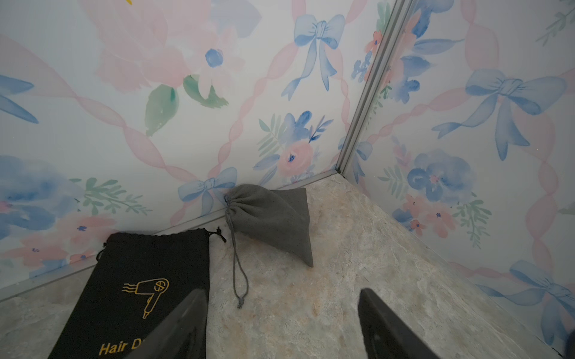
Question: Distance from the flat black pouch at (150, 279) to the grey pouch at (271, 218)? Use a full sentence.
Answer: The vector from the grey pouch at (271, 218) to the flat black pouch at (150, 279) has a length of 249 millimetres.

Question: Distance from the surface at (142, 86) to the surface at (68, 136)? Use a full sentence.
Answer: The vector from the surface at (68, 136) to the surface at (142, 86) has a length of 123 millimetres.

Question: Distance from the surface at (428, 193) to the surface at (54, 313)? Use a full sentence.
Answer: The vector from the surface at (54, 313) to the surface at (428, 193) has a length of 844 millimetres.

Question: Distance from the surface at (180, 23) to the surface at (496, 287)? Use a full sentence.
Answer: The vector from the surface at (496, 287) to the surface at (180, 23) has a length of 861 millimetres.

